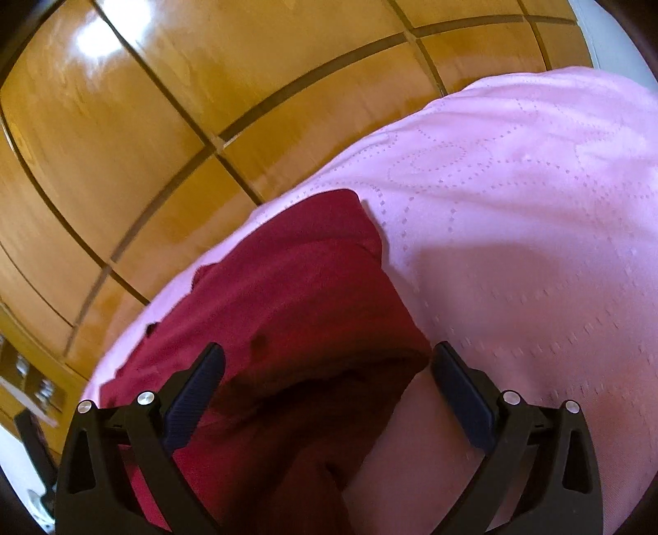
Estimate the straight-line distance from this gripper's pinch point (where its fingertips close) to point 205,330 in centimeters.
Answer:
8.4

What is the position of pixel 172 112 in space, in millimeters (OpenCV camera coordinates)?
(-255, -264, 288)

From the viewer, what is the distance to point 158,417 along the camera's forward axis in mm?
60

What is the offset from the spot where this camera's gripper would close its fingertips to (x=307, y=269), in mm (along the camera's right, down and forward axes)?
(-12, -40, 3)

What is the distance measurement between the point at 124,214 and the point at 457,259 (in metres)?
0.542

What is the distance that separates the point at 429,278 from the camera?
5.35 inches

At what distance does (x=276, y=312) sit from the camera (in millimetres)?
124

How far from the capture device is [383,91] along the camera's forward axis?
0.335m

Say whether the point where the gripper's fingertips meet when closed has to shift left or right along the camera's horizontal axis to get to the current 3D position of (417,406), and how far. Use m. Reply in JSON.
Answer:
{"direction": "right", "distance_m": 0.038}

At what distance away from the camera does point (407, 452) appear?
0.085 m

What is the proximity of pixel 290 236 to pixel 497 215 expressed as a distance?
13.7cm

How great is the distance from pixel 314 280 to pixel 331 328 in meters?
0.030

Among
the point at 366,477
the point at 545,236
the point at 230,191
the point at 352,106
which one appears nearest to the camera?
the point at 366,477

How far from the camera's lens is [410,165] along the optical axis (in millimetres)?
225

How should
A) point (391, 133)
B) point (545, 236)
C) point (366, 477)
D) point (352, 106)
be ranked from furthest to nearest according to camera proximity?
point (352, 106) > point (391, 133) > point (545, 236) > point (366, 477)

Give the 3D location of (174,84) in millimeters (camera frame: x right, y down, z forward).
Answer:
(-246, -303, 259)

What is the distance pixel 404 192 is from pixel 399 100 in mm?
288

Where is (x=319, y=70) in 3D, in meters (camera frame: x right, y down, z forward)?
(-0.016, -0.320, 0.300)

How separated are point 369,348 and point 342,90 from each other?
0.398 meters

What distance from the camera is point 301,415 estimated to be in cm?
9.8

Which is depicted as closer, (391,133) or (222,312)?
(222,312)

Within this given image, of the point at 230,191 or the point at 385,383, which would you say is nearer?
the point at 385,383

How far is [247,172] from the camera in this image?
388 mm

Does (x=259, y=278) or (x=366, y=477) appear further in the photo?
(x=259, y=278)

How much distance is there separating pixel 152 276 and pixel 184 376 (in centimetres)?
51.6

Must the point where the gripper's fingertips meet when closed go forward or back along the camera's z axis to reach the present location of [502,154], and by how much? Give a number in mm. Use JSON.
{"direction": "forward", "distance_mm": 39}

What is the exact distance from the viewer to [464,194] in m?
0.159
